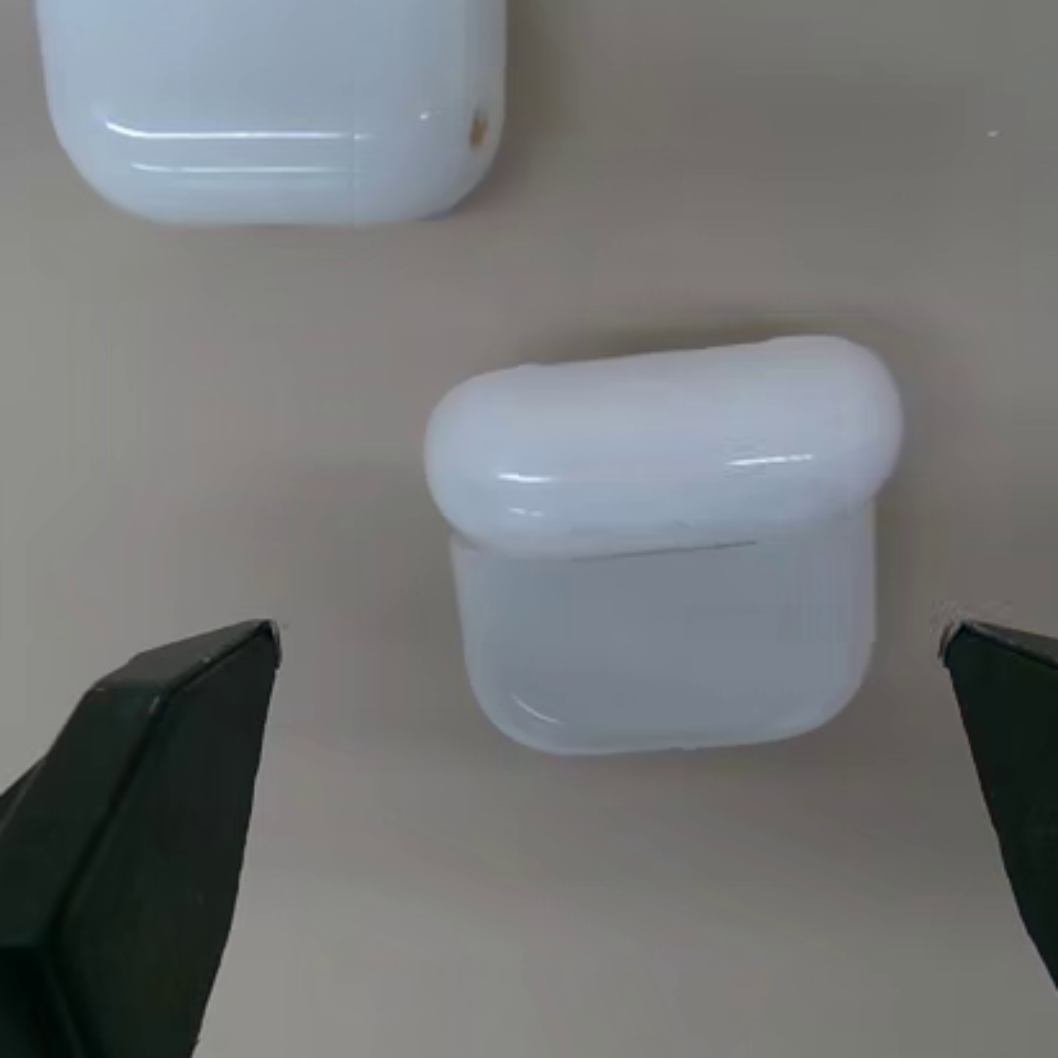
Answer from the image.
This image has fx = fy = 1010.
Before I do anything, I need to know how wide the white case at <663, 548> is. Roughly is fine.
5 cm
